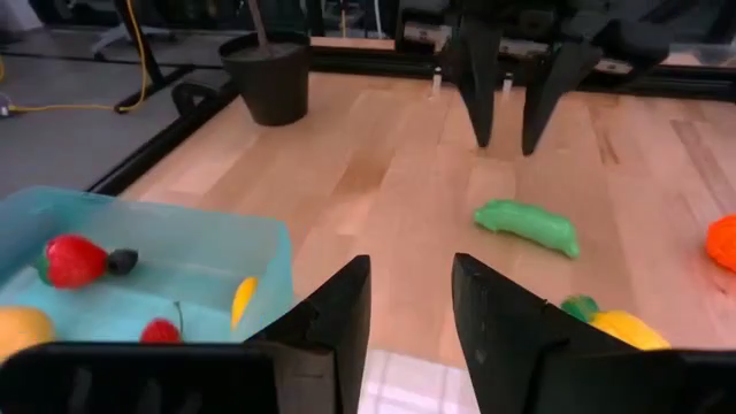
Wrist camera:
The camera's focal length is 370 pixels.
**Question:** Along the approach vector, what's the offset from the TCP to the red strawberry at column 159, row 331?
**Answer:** 11.5 centimetres

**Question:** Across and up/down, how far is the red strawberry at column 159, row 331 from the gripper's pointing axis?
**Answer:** 15.8 centimetres left / 11.1 centimetres down

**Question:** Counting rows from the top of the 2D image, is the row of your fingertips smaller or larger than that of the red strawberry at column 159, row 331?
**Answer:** smaller

